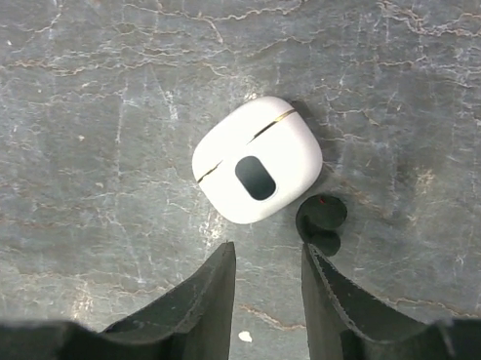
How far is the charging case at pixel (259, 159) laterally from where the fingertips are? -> Left: 0.4 centimeters.
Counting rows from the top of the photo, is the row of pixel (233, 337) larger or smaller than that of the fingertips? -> Larger.
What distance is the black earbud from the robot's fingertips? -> 3.3 centimeters.
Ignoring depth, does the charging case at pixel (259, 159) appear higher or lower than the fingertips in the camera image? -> Higher.
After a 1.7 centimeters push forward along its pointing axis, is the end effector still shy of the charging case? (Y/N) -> Y.
